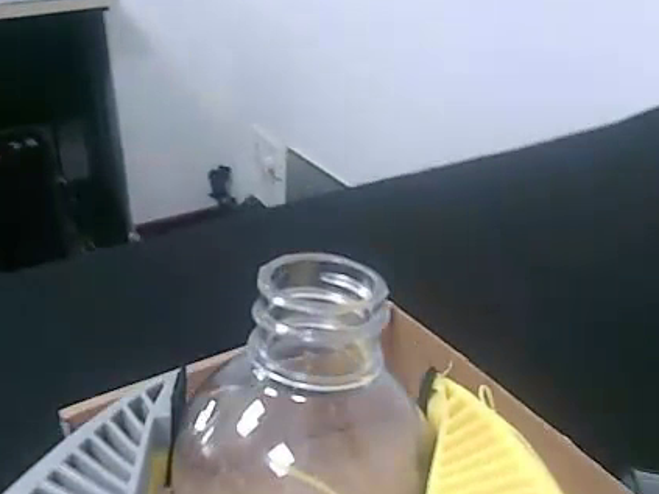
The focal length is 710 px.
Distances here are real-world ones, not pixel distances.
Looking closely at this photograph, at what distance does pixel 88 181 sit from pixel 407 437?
1.802 meters

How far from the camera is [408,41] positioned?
1096 mm

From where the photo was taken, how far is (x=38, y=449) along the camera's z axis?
0.330 m

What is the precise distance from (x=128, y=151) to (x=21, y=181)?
0.295 metres

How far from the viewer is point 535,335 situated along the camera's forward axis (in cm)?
42.4

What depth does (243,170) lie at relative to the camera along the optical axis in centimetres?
178.6

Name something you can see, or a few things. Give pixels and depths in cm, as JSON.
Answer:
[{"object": "open bottle", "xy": [303, 415], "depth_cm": 10.8}]

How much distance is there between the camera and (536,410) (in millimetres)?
362

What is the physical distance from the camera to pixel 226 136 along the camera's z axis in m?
1.761

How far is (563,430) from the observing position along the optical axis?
351 millimetres

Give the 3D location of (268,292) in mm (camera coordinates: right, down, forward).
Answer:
(-9, 7, 108)

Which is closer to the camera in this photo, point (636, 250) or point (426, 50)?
point (636, 250)

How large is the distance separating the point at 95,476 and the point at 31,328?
360 millimetres

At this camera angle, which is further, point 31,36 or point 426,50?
point 31,36

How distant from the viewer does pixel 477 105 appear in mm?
1000

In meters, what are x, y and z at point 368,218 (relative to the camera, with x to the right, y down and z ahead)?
(0.031, -0.022, 0.566)

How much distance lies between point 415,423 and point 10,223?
165.6cm

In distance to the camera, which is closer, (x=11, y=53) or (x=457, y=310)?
(x=457, y=310)
